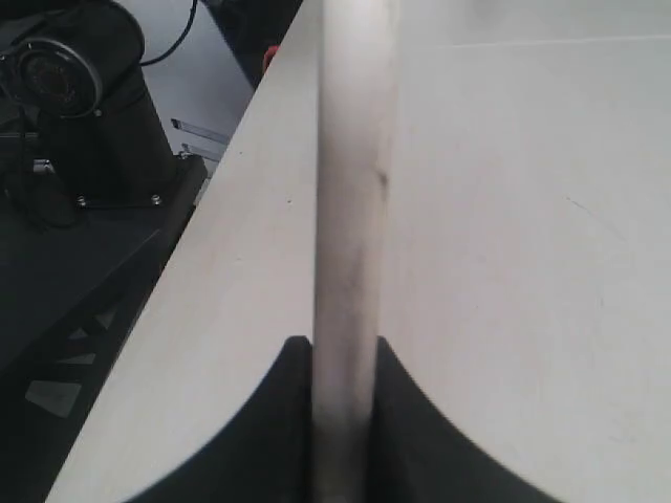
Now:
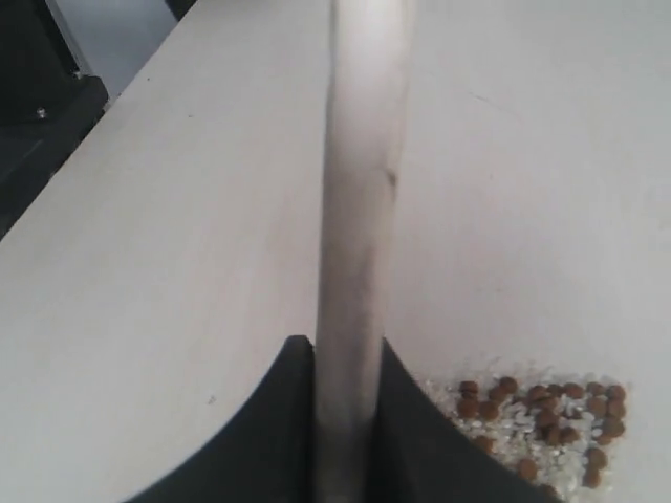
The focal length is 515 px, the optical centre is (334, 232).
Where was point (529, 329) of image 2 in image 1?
out of view
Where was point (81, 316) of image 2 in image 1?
hidden
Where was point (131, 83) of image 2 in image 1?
[224, 157]
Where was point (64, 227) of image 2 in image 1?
[188, 325]
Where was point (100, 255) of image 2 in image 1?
[228, 360]
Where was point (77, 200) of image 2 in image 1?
[195, 293]
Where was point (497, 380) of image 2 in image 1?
out of view
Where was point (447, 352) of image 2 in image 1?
out of view
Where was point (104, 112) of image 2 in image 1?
[202, 190]
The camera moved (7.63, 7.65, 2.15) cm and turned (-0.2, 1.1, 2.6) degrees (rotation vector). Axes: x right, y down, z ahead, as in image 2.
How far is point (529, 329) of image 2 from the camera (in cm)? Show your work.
Match in image 1: out of view, so can't triangulate
Estimated depth ≈ 25.8 cm
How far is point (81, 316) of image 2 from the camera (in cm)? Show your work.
Match in image 1: hidden, so can't triangulate
Estimated depth ≈ 30.2 cm
